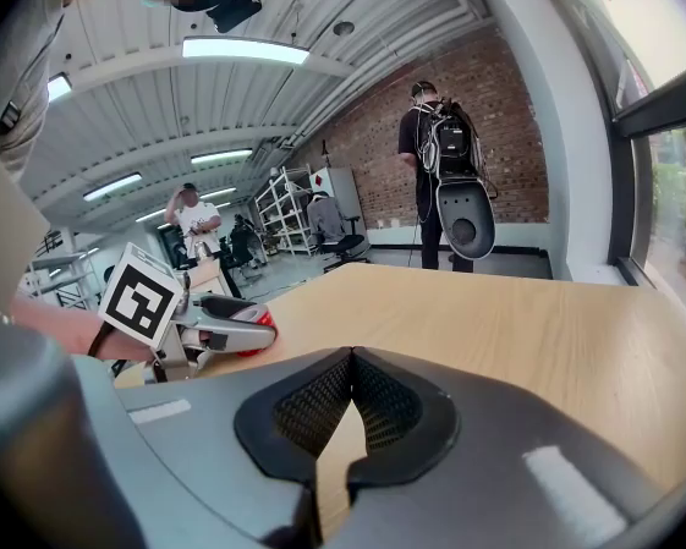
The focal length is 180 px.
### What's the camera depth reading for the spot at pixel (221, 109)?
a: 3.24m
b: 1.97m
b

### What's the camera depth reading for the spot at pixel (232, 138)?
a: 1.70m
b: 1.05m
c: 2.74m
c

### What's the camera depth reading for the spot at pixel (292, 217)?
a: 9.98m
b: 4.59m
c: 21.70m
d: 47.20m
b

### What's the camera depth reading for the spot at pixel (245, 327)?
a: 0.19m
b: 0.08m
c: 0.05m
d: 0.12m
a

### What's the camera depth reading for the spot at pixel (248, 328)?
a: 0.33m
b: 0.11m
c: 0.19m
c

### What's the camera depth reading for the spot at pixel (382, 201)?
a: 0.78m
b: 1.84m
c: 1.20m
d: 2.83m
d

